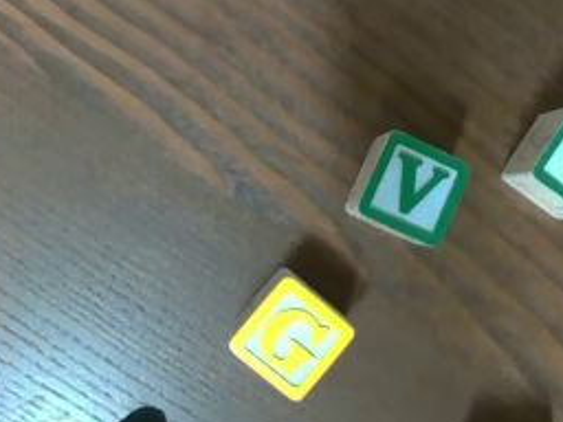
To grasp the yellow cube located at column 293, row 339, the gripper must open about 3 centimeters.
